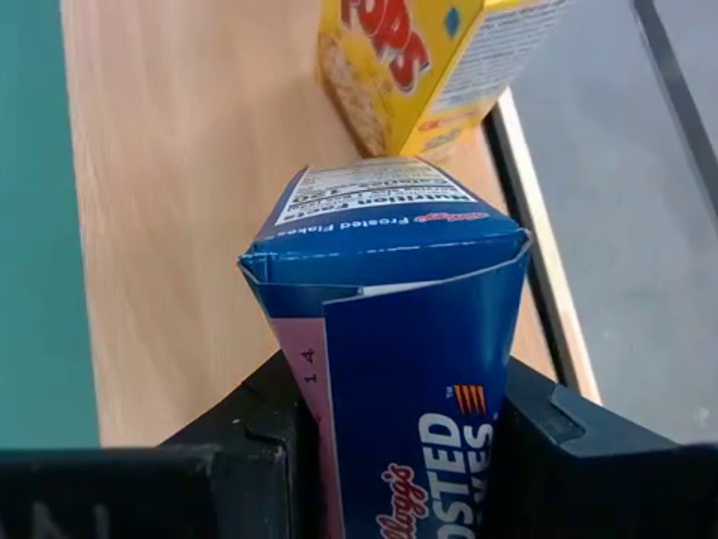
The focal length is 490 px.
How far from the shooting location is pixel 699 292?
4.505ft

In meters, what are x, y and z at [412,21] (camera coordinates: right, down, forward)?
(0.017, -0.078, 0.154)

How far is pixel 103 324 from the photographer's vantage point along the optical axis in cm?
20.2

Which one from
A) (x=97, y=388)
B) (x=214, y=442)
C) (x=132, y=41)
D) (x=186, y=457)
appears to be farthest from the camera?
(x=132, y=41)

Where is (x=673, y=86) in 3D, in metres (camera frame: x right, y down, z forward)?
(0.994, -0.578, 1.546)

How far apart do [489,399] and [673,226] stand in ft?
5.319

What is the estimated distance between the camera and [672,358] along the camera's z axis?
131.3cm

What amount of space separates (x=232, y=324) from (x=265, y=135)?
9.2 cm

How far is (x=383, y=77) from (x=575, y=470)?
0.529ft

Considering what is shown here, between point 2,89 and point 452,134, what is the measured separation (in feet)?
0.828

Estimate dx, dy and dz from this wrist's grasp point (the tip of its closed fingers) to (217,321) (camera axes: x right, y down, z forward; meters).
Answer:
(-0.069, 0.003, 0.100)

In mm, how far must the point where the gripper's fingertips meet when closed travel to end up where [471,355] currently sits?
46

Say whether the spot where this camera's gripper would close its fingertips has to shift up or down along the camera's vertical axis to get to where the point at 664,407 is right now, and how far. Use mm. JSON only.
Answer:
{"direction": "down", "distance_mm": 343}

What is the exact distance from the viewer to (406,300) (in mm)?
62

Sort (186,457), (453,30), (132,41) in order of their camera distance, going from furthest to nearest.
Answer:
(132,41) → (453,30) → (186,457)

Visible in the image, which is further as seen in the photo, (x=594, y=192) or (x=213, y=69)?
(x=594, y=192)

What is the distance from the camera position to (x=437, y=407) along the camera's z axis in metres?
0.066

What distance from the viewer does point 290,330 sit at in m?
0.067

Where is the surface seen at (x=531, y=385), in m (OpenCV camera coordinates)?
(0.027, 0.018, 0.075)

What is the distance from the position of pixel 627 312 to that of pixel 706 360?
0.254 m

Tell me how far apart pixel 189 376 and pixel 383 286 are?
0.533 feet

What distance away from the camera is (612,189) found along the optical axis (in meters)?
1.410

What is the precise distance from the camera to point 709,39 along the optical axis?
1.622 meters

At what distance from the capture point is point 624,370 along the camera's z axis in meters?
1.284

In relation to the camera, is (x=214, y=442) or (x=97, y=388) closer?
(x=214, y=442)

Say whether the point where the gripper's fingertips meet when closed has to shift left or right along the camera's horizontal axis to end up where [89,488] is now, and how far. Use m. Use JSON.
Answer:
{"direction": "left", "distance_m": 0.028}

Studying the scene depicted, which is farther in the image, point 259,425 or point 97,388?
point 97,388
